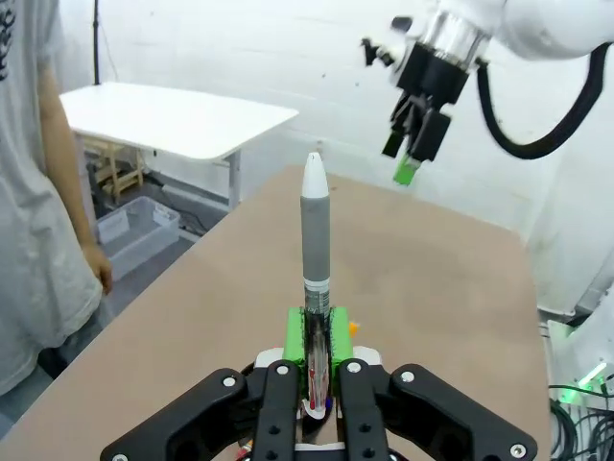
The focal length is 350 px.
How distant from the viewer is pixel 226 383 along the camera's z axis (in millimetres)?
95

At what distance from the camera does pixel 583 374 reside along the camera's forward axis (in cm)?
50.8

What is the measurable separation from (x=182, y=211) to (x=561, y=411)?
2090 millimetres

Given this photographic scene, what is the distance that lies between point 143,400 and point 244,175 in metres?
1.834

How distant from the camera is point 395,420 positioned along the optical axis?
9.5 centimetres

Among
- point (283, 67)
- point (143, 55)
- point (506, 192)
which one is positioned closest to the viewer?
point (506, 192)

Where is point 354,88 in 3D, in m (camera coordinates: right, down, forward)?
(0.230, -0.706, 1.568)

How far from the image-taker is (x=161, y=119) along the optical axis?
1040 millimetres

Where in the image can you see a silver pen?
(316, 230)

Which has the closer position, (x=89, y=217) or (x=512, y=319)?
(x=512, y=319)

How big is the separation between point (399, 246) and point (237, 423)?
55.0 centimetres

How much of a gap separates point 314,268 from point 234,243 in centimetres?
46.3

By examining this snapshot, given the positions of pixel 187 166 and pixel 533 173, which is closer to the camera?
pixel 533 173

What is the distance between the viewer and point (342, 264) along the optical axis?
0.553 m

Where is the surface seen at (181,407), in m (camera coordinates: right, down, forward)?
(-0.034, 0.047, 0.082)

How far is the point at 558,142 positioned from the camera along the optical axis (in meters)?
0.292

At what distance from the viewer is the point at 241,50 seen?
1.651m

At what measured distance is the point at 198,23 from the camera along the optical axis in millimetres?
1630
